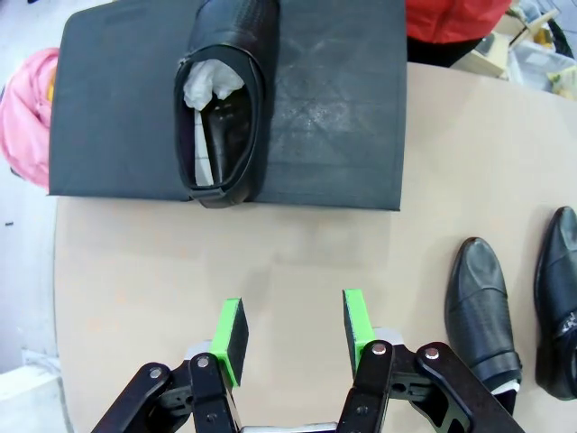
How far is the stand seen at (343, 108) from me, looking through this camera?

31.2 centimetres

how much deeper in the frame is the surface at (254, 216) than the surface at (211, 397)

30.7 centimetres

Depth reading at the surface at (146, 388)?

8.7 centimetres

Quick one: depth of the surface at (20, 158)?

63.7 centimetres

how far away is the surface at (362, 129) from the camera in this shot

31.4 centimetres

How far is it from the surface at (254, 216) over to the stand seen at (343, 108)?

16.4 centimetres

